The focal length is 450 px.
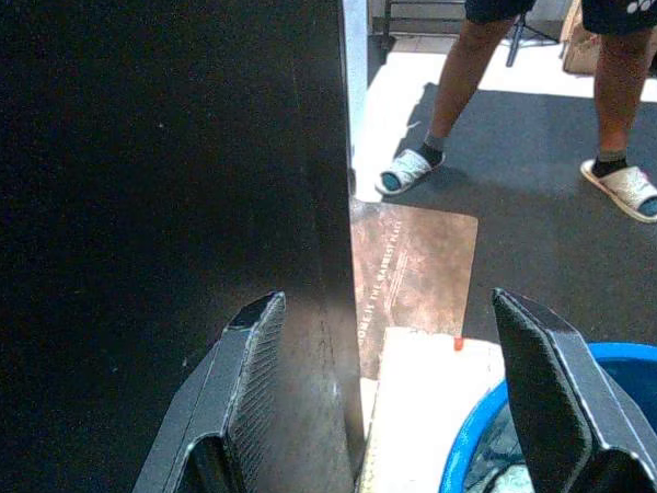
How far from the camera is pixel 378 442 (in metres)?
0.627

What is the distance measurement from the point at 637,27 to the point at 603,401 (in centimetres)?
114.8

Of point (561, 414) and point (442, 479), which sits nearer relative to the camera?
point (561, 414)

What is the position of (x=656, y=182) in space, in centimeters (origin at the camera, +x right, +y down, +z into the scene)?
(92.2, -18.0, 124.7)

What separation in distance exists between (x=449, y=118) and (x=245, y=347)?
123.0cm

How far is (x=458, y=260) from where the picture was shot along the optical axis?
1.090 meters

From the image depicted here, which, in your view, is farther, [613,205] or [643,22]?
[613,205]

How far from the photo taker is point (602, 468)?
6.6 cm

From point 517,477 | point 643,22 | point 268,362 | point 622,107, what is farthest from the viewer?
point 622,107

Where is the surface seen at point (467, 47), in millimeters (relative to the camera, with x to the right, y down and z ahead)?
(328, -471, 1058)

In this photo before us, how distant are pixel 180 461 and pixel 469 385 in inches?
27.28

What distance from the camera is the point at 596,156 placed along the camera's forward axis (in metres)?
1.347

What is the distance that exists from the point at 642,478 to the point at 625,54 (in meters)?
1.228

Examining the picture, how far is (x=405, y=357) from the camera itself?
2.392 ft

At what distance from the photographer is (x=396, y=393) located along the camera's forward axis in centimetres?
68.1

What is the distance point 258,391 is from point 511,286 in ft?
3.398

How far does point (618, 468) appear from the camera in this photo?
0.212ft

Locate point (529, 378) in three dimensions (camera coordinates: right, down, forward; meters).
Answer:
(0.040, 0.026, 0.088)

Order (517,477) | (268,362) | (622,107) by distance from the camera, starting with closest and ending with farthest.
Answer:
(268,362)
(517,477)
(622,107)

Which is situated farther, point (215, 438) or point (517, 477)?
point (517, 477)

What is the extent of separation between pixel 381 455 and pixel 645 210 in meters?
0.984

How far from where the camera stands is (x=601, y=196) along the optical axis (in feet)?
4.002

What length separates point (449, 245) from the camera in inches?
44.37
